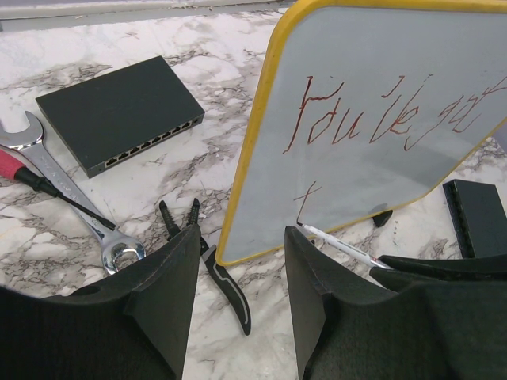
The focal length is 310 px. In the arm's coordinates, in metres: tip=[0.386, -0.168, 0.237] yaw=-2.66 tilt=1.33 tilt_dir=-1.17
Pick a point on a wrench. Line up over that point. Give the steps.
Wrench: at (25, 142)
Where the gripper would land: (184, 292)
Gap right in the picture ≈ -0.185 m
Gap up in the picture ≈ 0.144 m
Picture right, in the arm's axes = (cos(yaw), sin(yaw)) = (cos(-2.66), sin(-2.66)) = (-0.886, -0.463)
Picture up, in the arm's axes = (-sin(yaw), cos(yaw)) = (0.463, -0.886)
Move = gap right × picture right + gap up × picture up = -0.185 × (-0.886, -0.463) + 0.144 × (0.463, -0.886) = (0.231, -0.042) m
Target = tip + move = (0.386, -0.168) + (0.231, -0.042) = (0.617, -0.210) m
Distance to move = √(0.231² + (-0.042)²) = 0.235 m
Lined up before moving (within 0.02 m)? 0.235 ≥ 0.02, so no
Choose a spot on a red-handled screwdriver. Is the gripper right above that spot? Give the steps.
Red-handled screwdriver: at (13, 169)
Where the gripper would land: (184, 292)
Gap right in the picture ≈ -0.183 m
Gap up in the picture ≈ 0.106 m
Picture right, in the arm's axes = (cos(yaw), sin(yaw)) = (cos(-2.66), sin(-2.66)) = (-0.886, -0.463)
Picture up, in the arm's axes = (-sin(yaw), cos(yaw)) = (0.463, -0.886)
Move = gap right × picture right + gap up × picture up = -0.183 × (-0.886, -0.463) + 0.106 × (0.463, -0.886) = (0.211, -0.009) m
Target = tip + move = (0.386, -0.168) + (0.211, -0.009) = (0.597, -0.177) m
Distance to move = √(0.211² + (-0.009)²) = 0.211 m
Lined up (within 0.02 m)? 0.211 ≥ 0.02, so no
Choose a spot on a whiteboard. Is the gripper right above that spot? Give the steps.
Whiteboard: at (379, 98)
Where the gripper would land: (184, 292)
Gap right in the picture ≈ 0.095 m
Gap up in the picture ≈ 0.106 m
Picture right, in the arm's axes = (cos(yaw), sin(yaw)) = (cos(-2.66), sin(-2.66)) = (-0.886, -0.463)
Picture up, in the arm's axes = (-sin(yaw), cos(yaw)) = (0.463, -0.886)
Move = gap right × picture right + gap up × picture up = 0.095 × (-0.886, -0.463) + 0.106 × (0.463, -0.886) = (-0.035, -0.138) m
Target = tip + move = (0.386, -0.168) + (-0.035, -0.138) = (0.351, -0.306) m
Distance to move = √((-0.035)² + (-0.138)²) = 0.142 m
Lined up (within 0.02 m)? 0.142 ≥ 0.02, so no
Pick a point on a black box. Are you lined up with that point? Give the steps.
Black box: at (120, 112)
Where the gripper would land: (184, 292)
Gap right in the picture ≈ -0.098 m
Gap up in the picture ≈ 0.193 m
Picture right, in the arm's axes = (cos(yaw), sin(yaw)) = (cos(-2.66), sin(-2.66)) = (-0.886, -0.463)
Picture up, in the arm's axes = (-sin(yaw), cos(yaw)) = (0.463, -0.886)
Move = gap right × picture right + gap up × picture up = -0.098 × (-0.886, -0.463) + 0.193 × (0.463, -0.886) = (0.176, -0.126) m
Target = tip + move = (0.386, -0.168) + (0.176, -0.126) = (0.562, -0.294) m
Distance to move = √(0.176² + (-0.126)²) = 0.216 m
Lined up (within 0.02 m)? 0.216 ≥ 0.02, so no
